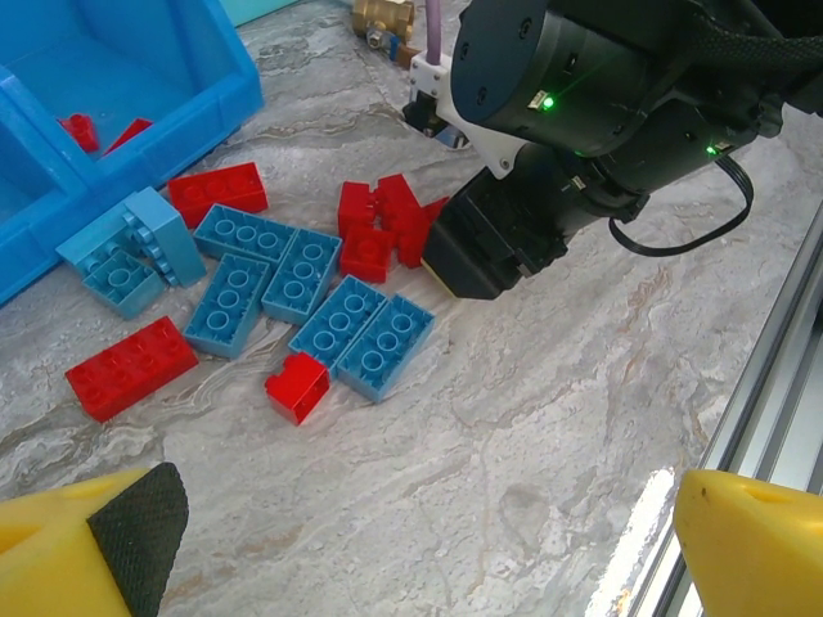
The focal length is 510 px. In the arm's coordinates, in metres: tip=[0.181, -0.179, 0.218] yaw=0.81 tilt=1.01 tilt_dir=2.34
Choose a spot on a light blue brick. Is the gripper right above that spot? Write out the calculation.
Light blue brick: at (226, 314)
Where the gripper would land: (397, 579)
Error right in the image ≈ -0.110 m
Error up in the image ≈ 0.143 m
Image right, in the arm's axes = (cos(yaw), sin(yaw)) = (cos(0.81), sin(0.81)) = (0.689, 0.724)
Image up, in the arm's axes = (-sin(yaw), cos(yaw)) = (-0.724, 0.689)
Move = error right × image right + error up × image up = -0.110 × (0.689, 0.724) + 0.143 × (-0.724, 0.689) = (-0.179, 0.019) m
Target = tip + move = (0.181, -0.179) + (-0.179, 0.019) = (0.002, -0.160) m
Length of the move = √((-0.179)² + 0.019²) = 0.180 m
Lined up (within 0.02 m)? 0.180 ≥ 0.02, so no
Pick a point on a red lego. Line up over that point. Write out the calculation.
Red lego: at (135, 366)
Where the gripper would land: (397, 579)
Error right in the image ≈ -0.157 m
Error up in the image ≈ 0.106 m
Image right, in the arm's axes = (cos(yaw), sin(yaw)) = (cos(0.81), sin(0.81)) = (0.689, 0.724)
Image up, in the arm's axes = (-sin(yaw), cos(yaw)) = (-0.724, 0.689)
Move = error right × image right + error up × image up = -0.157 × (0.689, 0.724) + 0.106 × (-0.724, 0.689) = (-0.185, -0.041) m
Target = tip + move = (0.181, -0.179) + (-0.185, -0.041) = (-0.004, -0.220) m
Length of the move = √((-0.185)² + (-0.041)²) = 0.189 m
Lined up before the move (within 0.02 m)? 0.189 ≥ 0.02, so no
